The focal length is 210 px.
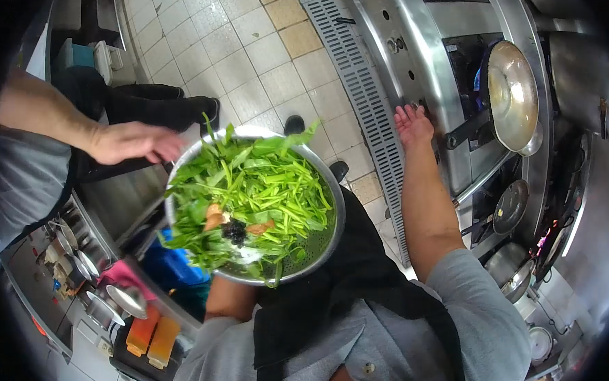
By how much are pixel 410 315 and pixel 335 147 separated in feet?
3.646

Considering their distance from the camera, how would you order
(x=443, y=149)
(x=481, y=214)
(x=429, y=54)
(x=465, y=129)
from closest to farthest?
(x=465, y=129) < (x=429, y=54) < (x=443, y=149) < (x=481, y=214)

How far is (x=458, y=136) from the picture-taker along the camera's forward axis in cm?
27.8

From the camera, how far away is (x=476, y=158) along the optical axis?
17.50 inches

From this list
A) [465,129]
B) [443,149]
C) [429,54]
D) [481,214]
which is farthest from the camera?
[481,214]

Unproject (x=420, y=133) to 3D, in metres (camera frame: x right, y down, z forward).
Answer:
(0.263, -0.130, 0.420)

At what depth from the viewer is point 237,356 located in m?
0.170

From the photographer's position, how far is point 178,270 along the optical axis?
0.770m

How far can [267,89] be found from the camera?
1.059 metres

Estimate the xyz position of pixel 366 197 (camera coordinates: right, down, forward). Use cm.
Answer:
(40.3, 4.4, 134.7)

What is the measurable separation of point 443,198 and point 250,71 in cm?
108.9

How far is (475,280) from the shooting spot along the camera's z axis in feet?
0.591

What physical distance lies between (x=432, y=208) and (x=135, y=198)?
102.7cm

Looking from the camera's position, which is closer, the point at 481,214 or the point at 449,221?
the point at 449,221

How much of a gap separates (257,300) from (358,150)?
3.468 ft

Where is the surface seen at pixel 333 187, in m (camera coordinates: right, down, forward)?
(0.033, -0.003, 0.240)

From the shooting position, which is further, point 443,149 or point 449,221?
point 443,149

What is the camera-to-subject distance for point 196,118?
875 millimetres

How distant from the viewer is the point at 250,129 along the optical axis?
3.718 ft

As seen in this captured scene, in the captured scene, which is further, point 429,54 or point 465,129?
point 429,54

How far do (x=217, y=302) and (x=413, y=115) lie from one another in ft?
2.094

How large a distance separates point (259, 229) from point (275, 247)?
0.036 meters

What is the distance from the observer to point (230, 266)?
0.306 meters
